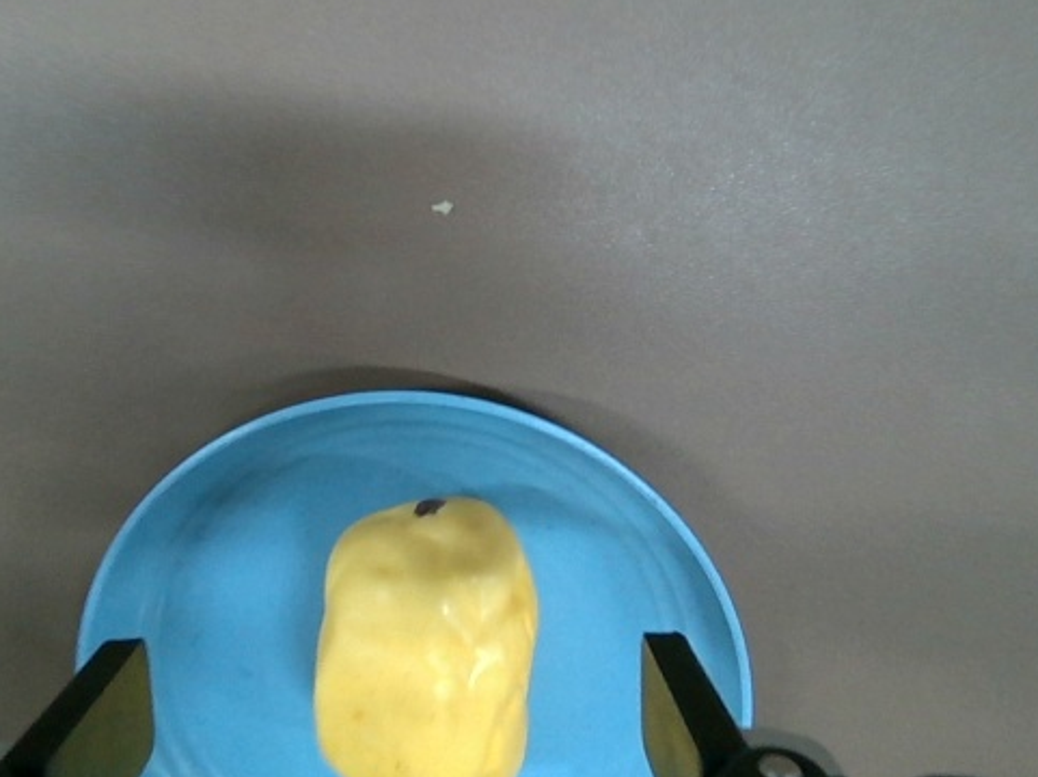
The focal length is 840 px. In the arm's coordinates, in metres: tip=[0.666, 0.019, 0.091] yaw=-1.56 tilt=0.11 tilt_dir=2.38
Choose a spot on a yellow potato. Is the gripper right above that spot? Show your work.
Yellow potato: at (428, 657)
Going straight down, the gripper lands at: (428, 520)
Offset right in the picture ~ 0.001 m
Offset up in the picture ~ -0.029 m
Picture right, in the arm's axes = (cos(yaw), sin(yaw)) = (cos(-1.56), sin(-1.56)) = (0.011, -1.000)
Picture up, in the arm's axes = (-sin(yaw), cos(yaw)) = (1.000, 0.011)
Move = offset right * picture right + offset up * picture up = 0.001 * (0.011, -1.000) + (-0.029) * (1.000, 0.011) = (-0.029, -0.001) m
New position = tip + move = (0.666, 0.019) + (-0.029, -0.001) = (0.637, 0.018) m
Length of the move = sqrt((-0.029)**2 + (-0.001)**2) = 0.029 m
Lined up (within 0.02 m)? 0.029 >= 0.02, so no
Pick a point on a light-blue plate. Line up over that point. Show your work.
Light-blue plate: at (212, 564)
Going straight down, the gripper lands at: (428, 520)
Offset right in the picture ~ -0.070 m
Offset up in the picture ~ -0.025 m
Picture right, in the arm's axes = (cos(yaw), sin(yaw)) = (cos(-1.56), sin(-1.56)) = (0.011, -1.000)
Picture up, in the arm's axes = (-sin(yaw), cos(yaw)) = (1.000, 0.011)
Move = offset right * picture right + offset up * picture up = -0.070 * (0.011, -1.000) + (-0.025) * (1.000, 0.011) = (-0.026, 0.070) m
New position = tip + move = (0.666, 0.019) + (-0.026, 0.070) = (0.640, 0.089) m
Length of the move = sqrt((-0.026)**2 + 0.070**2) = 0.075 m
Lined up before the move (within 0.02 m)? 0.075 >= 0.02, so no
